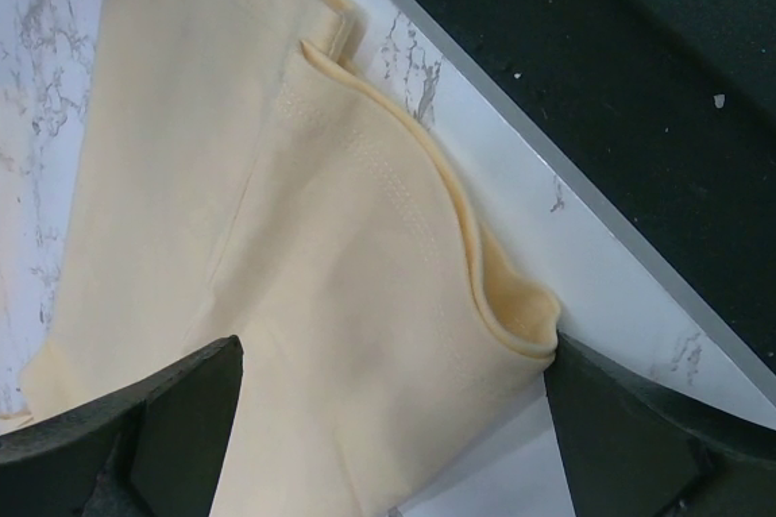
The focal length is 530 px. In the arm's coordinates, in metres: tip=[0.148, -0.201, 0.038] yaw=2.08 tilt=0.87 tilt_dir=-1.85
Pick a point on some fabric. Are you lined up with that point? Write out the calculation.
Fabric: pixel (262, 201)
Spot straight below the gripper: (438, 324)
Gap right in the image: about -0.071 m
Gap up in the image: about 0.034 m
Image right, in the arm's axes = (cos(yaw), sin(yaw)) = (cos(2.08), sin(2.08)) = (-0.487, 0.873)
Image up, in the arm's axes = (-sin(yaw), cos(yaw)) = (-0.873, -0.487)
Move = gap right * image right + gap up * image up = -0.071 * (-0.487, 0.873) + 0.034 * (-0.873, -0.487) = (0.005, -0.079) m
New position = tip + move = (0.148, -0.201) + (0.005, -0.079) = (0.153, -0.280) m
Distance to move = sqrt(0.005^2 + (-0.079)^2) = 0.079 m
Lined up (within 0.02 m)? 0.079 >= 0.02, so no
